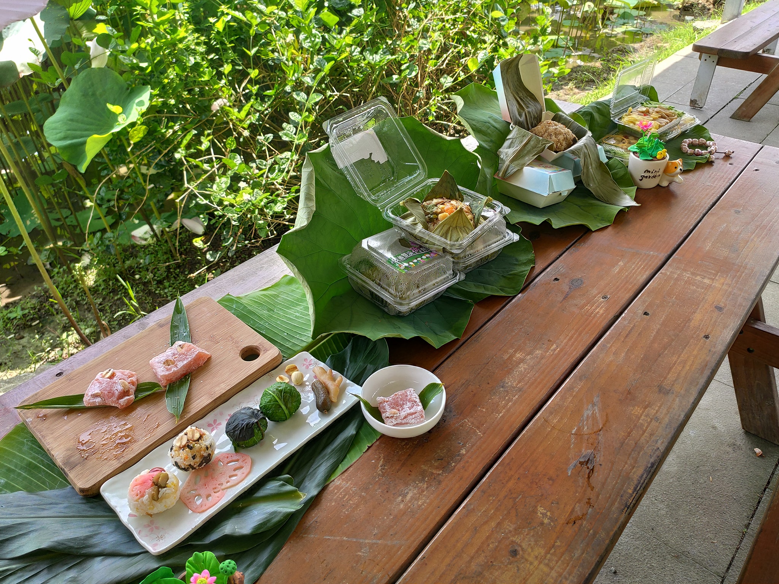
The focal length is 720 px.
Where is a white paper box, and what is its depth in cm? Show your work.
Position in the image: (538, 184)
Edge pixels: (498, 185), (574, 182)
Size in pixels = sqrt((574 - 498)^2 + (185 - 182)^2) = 76 px
Real size: about 12.6 cm
Depth = focal length * real size / size in pixels = 720 * 12.6 / 76 = 119.4 cm
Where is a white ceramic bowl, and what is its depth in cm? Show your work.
Position in the image: (398, 384)
Edge pixels: (365, 381), (442, 413)
Size in pixels = sqrt((442 - 365)^2 + (413 - 381)^2) = 83 px
Real size: about 10.4 cm
Depth = focal length * real size / size in pixels = 720 * 10.4 / 83 = 90.2 cm
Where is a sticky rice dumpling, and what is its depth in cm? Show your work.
Position in the image: (445, 211)
Edge pixels: (401, 202), (482, 219)
Size in pixels = sqrt((482 - 401)^2 + (219 - 202)^2) = 83 px
Real size: about 12.0 cm
Depth = focal length * real size / size in pixels = 720 * 12.0 / 83 = 104.1 cm
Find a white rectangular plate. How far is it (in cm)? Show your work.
Position in the image: (261, 456)
Edge pixels: (127, 526), (345, 378)
Size in pixels = sqrt((345 - 127)^2 + (526 - 378)^2) = 263 px
Real size: about 30.3 cm
Depth = focal length * real size / size in pixels = 720 * 30.3 / 263 = 83.0 cm
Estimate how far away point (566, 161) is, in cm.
120.6
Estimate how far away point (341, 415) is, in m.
0.875
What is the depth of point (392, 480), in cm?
80.8
